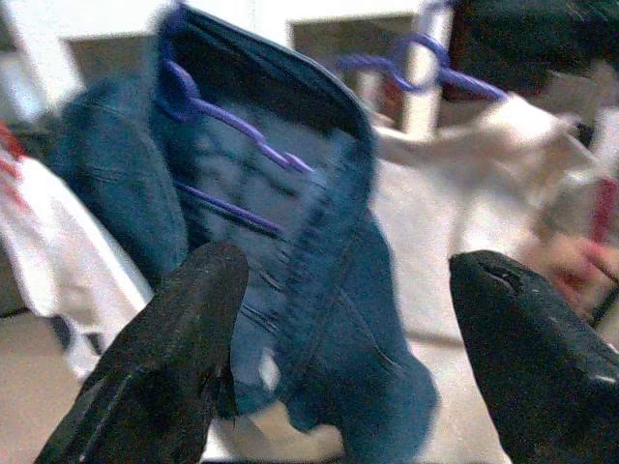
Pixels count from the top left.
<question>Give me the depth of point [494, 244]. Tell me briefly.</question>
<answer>0.332 m, roughly.</answer>
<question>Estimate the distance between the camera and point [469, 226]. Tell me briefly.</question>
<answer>Somewhere near 0.339 m.</answer>
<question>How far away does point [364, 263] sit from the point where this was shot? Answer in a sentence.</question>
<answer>The depth is 0.271 m.</answer>
